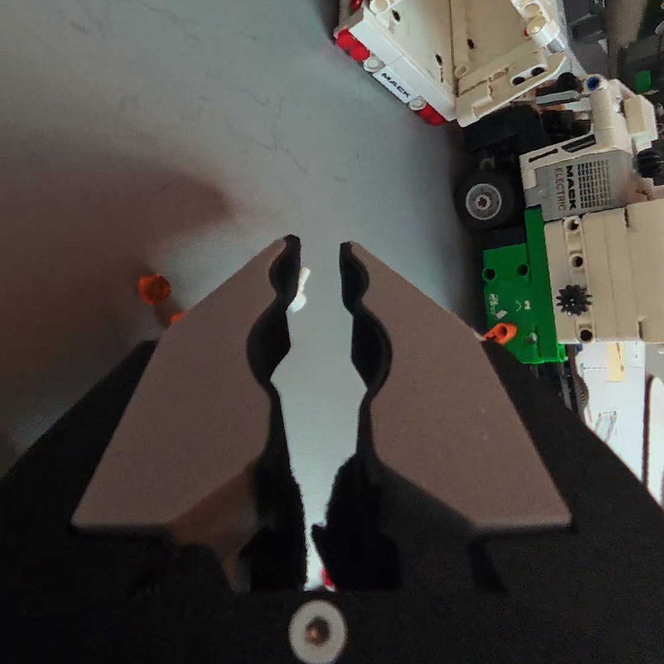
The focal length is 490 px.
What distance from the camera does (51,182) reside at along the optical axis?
0.12 m

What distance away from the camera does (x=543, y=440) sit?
0.08 meters

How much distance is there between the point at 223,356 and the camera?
0.09 metres

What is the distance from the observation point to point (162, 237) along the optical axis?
135 mm

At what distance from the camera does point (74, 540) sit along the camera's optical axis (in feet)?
0.21

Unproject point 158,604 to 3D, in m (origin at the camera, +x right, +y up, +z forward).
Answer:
(-0.019, -0.029, 0.054)

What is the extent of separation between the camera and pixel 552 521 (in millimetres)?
66

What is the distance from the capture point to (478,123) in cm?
23.2

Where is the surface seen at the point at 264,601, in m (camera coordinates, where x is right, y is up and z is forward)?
(-0.007, -0.028, 0.054)

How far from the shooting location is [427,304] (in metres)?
0.11

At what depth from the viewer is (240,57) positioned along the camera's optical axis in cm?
15.6

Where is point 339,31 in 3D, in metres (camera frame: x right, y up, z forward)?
(0.003, 0.119, 0.183)
